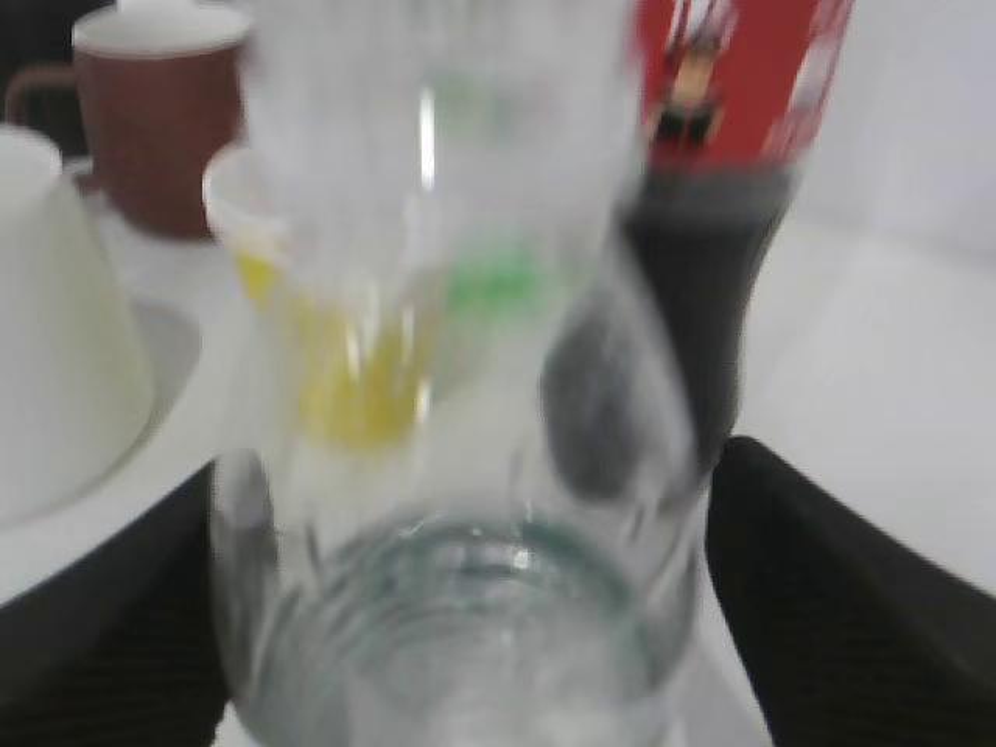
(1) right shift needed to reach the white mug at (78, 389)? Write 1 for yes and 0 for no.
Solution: 0
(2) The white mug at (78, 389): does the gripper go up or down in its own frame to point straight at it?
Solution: down
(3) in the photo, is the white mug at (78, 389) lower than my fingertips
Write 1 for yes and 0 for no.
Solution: 0
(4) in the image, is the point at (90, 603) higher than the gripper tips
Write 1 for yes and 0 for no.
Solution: 0
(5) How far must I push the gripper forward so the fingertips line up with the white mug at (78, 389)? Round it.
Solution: 14 cm
